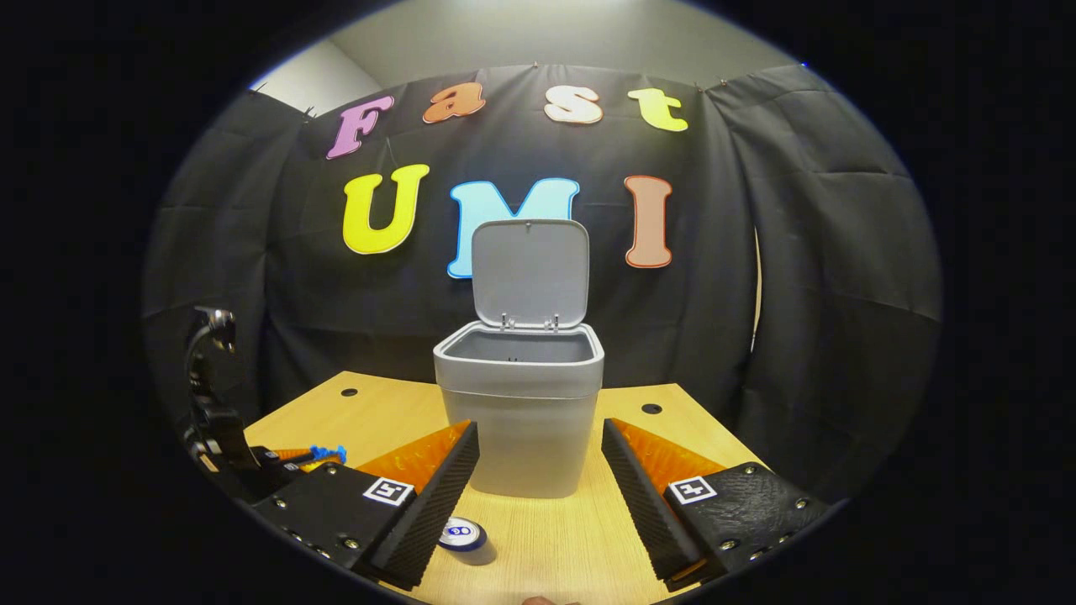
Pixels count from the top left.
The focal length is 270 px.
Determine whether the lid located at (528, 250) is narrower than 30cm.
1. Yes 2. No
1

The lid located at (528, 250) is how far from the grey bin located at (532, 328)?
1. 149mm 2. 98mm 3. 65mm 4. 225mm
1

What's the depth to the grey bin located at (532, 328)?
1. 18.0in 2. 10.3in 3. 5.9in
1

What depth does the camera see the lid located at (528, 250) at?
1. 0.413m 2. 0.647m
1

